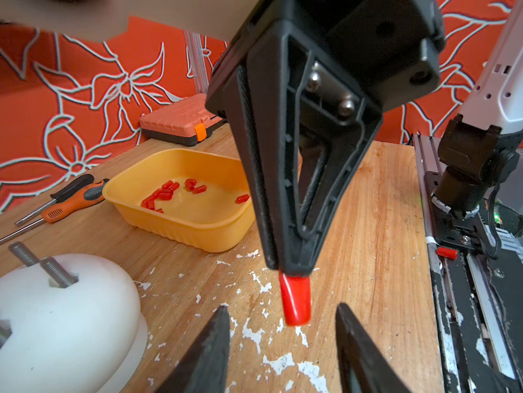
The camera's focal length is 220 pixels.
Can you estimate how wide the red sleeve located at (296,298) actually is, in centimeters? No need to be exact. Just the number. 1
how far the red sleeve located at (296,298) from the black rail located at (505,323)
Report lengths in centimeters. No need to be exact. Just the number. 31
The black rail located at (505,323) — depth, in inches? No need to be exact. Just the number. 10
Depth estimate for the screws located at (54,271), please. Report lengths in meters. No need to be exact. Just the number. 0.16
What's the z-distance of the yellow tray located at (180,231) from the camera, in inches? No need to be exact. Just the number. 12
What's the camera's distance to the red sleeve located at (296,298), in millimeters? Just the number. 84
